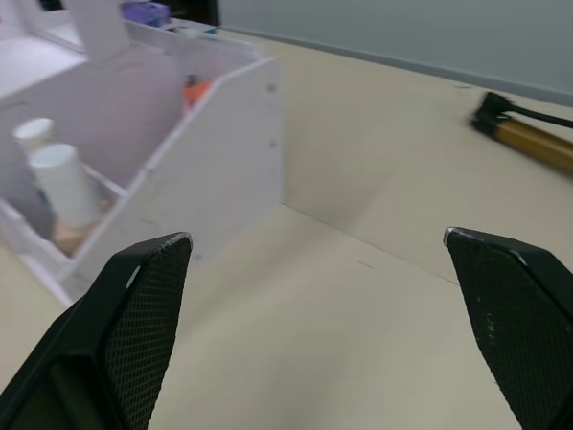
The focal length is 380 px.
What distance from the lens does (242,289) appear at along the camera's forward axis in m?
0.28

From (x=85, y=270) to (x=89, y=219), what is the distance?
29 mm

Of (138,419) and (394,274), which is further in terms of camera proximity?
(394,274)

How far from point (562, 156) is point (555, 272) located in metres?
0.37

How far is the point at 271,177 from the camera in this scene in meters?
0.32

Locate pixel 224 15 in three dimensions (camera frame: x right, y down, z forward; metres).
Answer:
(-0.138, -0.446, 0.832)

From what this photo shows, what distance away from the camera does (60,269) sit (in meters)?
0.21

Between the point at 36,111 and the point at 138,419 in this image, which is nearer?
the point at 138,419

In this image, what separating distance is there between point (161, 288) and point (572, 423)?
3.06 inches

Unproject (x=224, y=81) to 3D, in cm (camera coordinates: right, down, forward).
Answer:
(-3.9, -8.4, 23.5)

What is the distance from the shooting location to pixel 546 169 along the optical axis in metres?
0.39

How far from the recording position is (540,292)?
0.07 metres

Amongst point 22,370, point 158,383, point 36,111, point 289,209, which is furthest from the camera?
point 289,209

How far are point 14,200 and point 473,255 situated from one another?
1.001ft

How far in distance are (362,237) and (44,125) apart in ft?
0.80

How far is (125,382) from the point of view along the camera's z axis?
0.206 feet

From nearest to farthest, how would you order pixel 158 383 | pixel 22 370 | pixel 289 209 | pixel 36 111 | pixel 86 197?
pixel 22 370, pixel 158 383, pixel 86 197, pixel 36 111, pixel 289 209

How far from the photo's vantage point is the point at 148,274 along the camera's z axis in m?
0.07

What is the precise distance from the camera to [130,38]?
30.2 centimetres

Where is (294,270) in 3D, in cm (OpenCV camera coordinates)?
(0.6, 4.4, 29.5)

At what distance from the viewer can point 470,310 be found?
0.09 metres

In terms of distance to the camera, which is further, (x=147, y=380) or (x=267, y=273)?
(x=267, y=273)

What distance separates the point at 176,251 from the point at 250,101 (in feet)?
0.63
